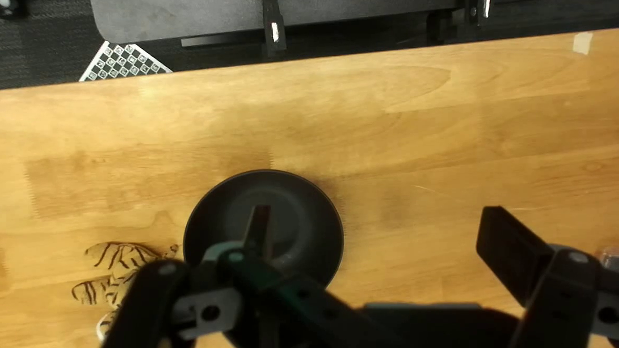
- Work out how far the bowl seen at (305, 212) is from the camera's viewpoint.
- It's roughly 473 millimeters from the lens.
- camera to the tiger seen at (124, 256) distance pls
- I'd say 455 millimeters.
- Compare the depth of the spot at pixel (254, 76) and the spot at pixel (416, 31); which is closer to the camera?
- The spot at pixel (254, 76) is in front.
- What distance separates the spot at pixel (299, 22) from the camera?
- Maybe 428 millimeters.
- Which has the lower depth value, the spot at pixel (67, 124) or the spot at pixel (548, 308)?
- The spot at pixel (548, 308), I think.
